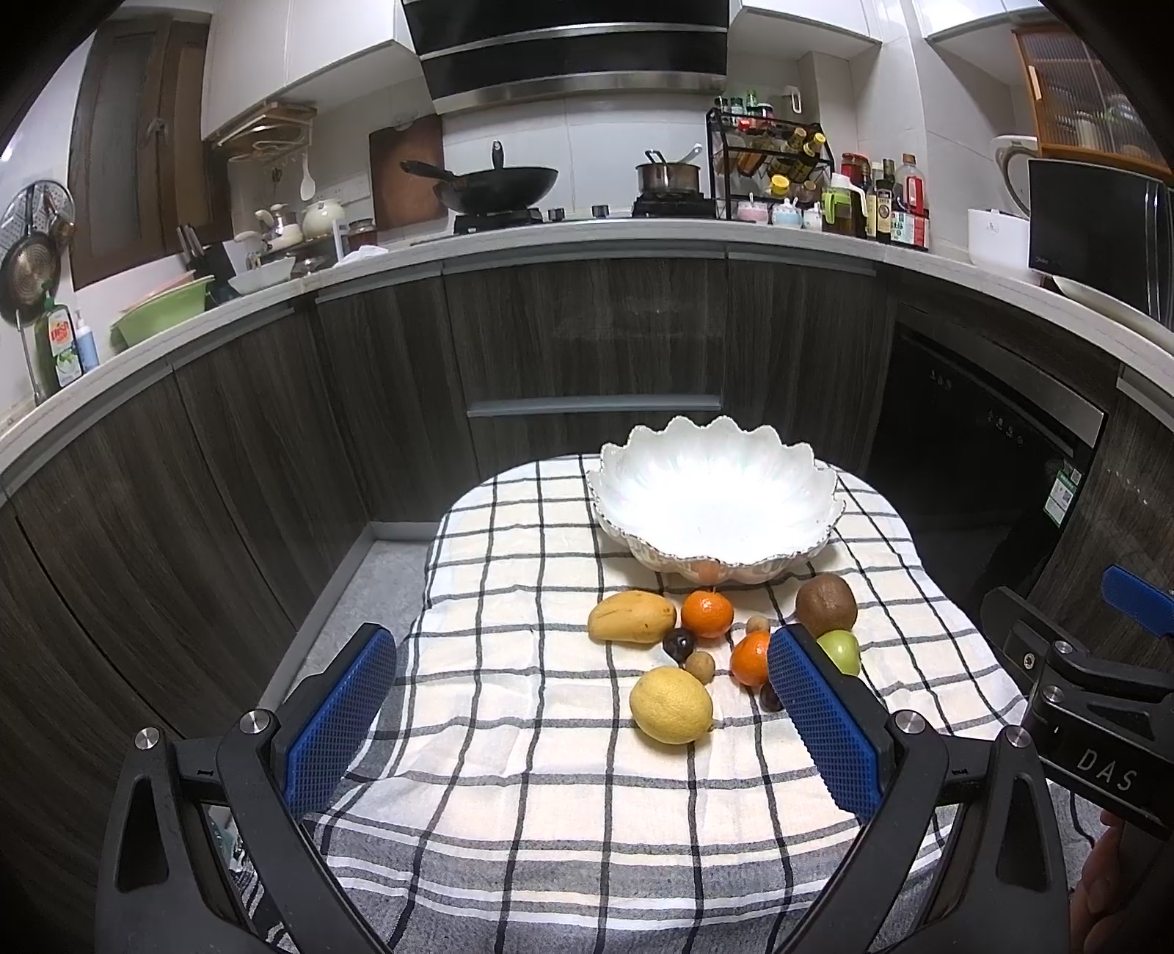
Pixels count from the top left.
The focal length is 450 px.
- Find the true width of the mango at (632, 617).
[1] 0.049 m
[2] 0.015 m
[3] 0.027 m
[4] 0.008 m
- [1]
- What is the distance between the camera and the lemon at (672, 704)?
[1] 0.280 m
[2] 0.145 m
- [1]
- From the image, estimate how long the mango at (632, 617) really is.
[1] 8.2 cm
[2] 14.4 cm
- [1]
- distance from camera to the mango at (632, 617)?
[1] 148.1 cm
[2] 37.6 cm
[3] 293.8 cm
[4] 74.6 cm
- [2]
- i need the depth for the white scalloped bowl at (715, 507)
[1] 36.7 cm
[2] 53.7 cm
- [2]
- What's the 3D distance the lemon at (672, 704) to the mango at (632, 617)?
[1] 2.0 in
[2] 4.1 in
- [2]
